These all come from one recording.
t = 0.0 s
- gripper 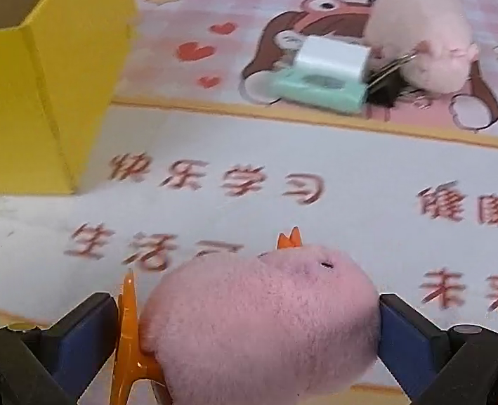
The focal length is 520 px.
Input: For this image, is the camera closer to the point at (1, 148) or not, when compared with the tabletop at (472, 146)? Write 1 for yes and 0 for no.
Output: 1
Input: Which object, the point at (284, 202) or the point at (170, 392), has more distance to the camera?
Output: The point at (284, 202)
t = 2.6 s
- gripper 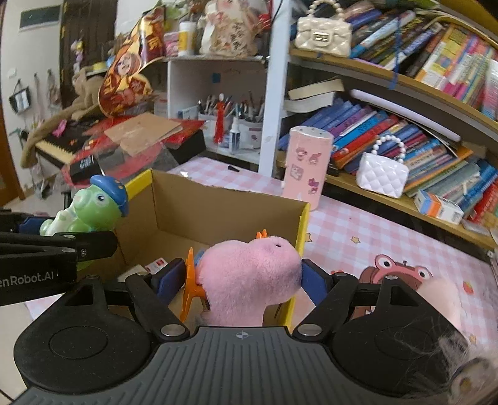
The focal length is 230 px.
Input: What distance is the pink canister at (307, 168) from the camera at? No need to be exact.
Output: 42 cm
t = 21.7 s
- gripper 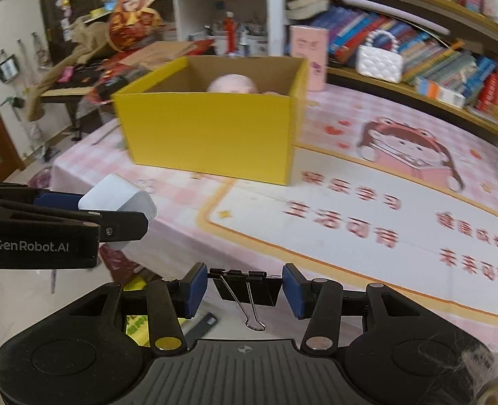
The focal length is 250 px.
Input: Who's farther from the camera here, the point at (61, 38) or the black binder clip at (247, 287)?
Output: The point at (61, 38)
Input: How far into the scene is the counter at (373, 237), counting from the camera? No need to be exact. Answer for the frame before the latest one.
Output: 42 cm
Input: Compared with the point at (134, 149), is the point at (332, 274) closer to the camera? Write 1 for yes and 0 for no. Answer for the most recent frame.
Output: 1
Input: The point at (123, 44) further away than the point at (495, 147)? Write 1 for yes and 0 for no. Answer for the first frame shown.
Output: 1
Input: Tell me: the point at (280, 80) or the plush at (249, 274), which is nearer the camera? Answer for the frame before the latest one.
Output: The plush at (249, 274)
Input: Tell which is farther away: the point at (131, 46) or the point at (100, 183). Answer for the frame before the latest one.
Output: The point at (131, 46)
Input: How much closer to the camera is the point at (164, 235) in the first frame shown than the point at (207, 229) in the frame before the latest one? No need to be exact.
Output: 6 cm
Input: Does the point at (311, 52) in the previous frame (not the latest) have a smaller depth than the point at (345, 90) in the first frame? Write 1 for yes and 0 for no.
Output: 0
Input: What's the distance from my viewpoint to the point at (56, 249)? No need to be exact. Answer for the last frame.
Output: 8 cm
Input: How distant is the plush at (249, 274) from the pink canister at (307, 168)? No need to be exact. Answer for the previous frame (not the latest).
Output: 35 cm
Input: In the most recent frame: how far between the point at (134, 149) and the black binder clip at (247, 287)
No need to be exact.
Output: 29 cm
